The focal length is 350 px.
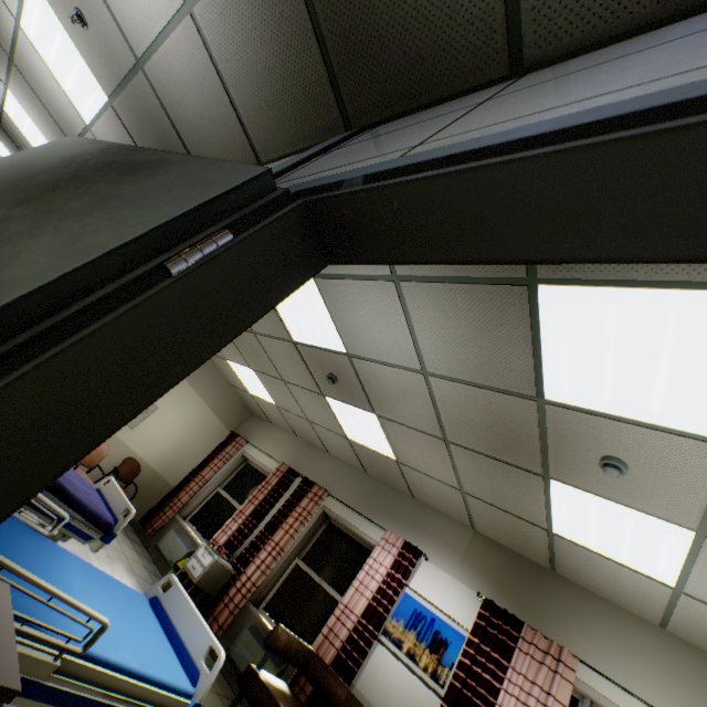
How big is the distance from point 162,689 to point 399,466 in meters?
3.65

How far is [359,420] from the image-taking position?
16.3 feet

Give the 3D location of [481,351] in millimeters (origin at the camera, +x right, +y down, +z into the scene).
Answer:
(966, -13, 2678)

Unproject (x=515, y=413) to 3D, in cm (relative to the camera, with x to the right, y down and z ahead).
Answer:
(132, 49, 288)

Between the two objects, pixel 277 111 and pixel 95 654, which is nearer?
pixel 95 654

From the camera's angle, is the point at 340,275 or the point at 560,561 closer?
the point at 340,275

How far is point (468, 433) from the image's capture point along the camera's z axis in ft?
11.4

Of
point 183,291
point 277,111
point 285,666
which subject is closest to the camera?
point 183,291

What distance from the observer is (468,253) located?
0.79m

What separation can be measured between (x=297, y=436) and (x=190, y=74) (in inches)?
249

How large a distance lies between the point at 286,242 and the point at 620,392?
7.37ft

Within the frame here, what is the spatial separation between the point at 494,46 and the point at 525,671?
509 cm

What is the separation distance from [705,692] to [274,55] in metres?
6.19

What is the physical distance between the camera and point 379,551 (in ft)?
16.4

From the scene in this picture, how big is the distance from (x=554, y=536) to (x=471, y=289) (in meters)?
3.03

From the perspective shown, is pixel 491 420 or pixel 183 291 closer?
pixel 183 291

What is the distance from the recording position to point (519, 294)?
2.17 m

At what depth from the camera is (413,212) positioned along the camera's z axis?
812mm

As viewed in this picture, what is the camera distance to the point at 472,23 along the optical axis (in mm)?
1494

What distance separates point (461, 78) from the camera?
64.7 inches

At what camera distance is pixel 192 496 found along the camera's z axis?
7.16 metres

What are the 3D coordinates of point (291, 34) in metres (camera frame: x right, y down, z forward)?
(-0.35, -1.81, 2.01)

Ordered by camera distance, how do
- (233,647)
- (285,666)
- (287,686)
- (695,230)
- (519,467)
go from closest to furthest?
1. (695,230)
2. (519,467)
3. (287,686)
4. (285,666)
5. (233,647)
